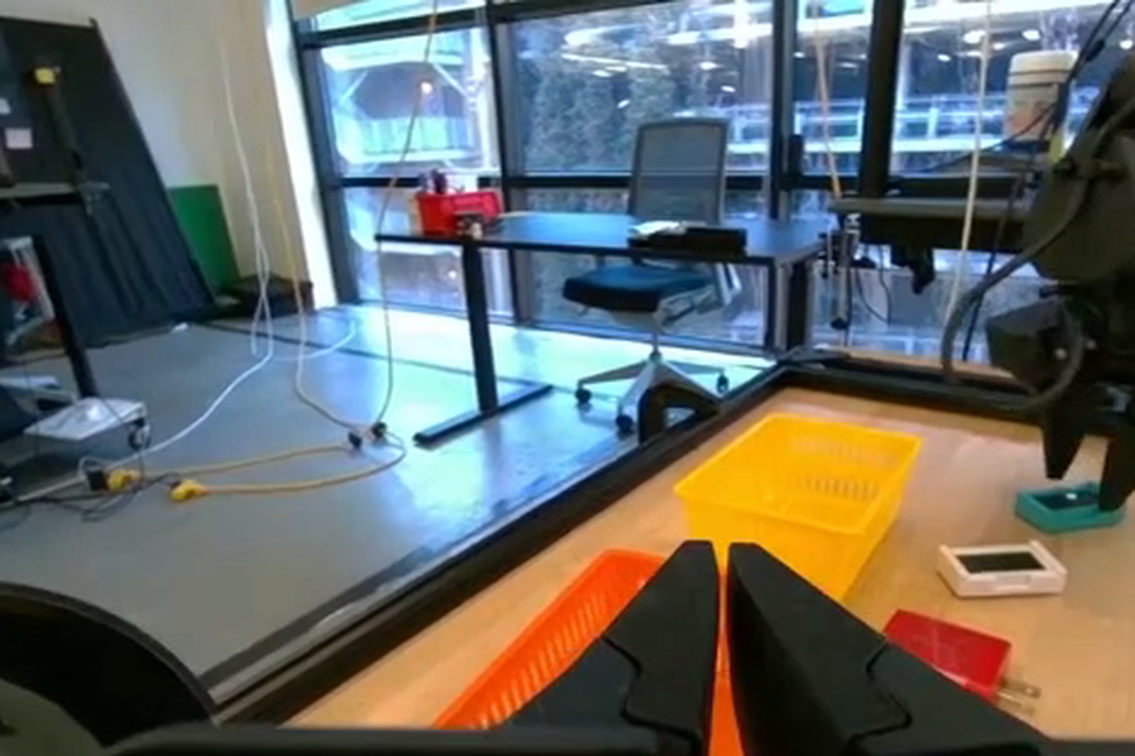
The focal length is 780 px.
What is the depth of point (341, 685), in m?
0.392
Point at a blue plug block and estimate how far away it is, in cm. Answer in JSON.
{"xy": [1064, 512], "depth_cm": 51.1}
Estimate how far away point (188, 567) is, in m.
2.156
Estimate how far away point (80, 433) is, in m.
2.720
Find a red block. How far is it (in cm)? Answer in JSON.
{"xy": [963, 651], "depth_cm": 36.0}
